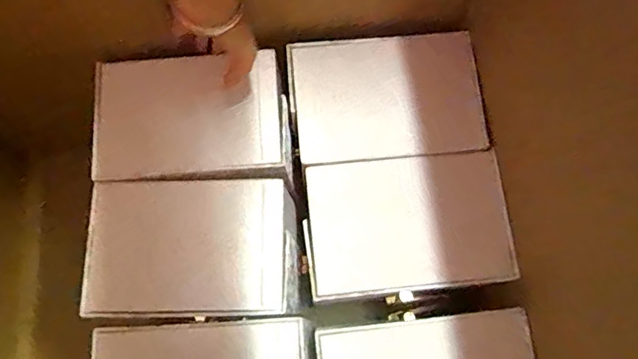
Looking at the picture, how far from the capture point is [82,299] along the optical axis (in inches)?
18.95

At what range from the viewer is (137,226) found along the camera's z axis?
1.677 feet

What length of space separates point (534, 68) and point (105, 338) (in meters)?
0.458

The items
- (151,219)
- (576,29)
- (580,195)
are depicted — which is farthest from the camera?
(151,219)

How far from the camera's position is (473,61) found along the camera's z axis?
1.692 feet

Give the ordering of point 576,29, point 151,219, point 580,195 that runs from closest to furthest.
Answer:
point 576,29
point 580,195
point 151,219

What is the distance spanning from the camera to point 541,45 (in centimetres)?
43.9

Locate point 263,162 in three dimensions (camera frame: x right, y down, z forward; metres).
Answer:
(-0.056, -0.017, 0.515)

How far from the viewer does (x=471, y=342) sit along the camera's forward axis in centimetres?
47.6

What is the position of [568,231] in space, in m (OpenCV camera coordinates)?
(0.235, 0.049, 0.487)

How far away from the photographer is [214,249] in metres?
0.514

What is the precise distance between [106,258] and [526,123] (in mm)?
421

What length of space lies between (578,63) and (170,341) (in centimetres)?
43.0

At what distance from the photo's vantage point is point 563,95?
1.449ft

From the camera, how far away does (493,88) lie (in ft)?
1.673

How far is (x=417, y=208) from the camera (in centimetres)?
51.9

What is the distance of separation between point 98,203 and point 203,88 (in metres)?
0.155

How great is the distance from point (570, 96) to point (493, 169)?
3.92 inches

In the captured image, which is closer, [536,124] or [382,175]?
[536,124]

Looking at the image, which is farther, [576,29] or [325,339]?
[325,339]

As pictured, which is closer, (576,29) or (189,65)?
(576,29)

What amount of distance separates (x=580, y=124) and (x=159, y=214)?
397mm

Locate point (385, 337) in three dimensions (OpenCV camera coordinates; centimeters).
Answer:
(6.1, 14.6, 47.7)
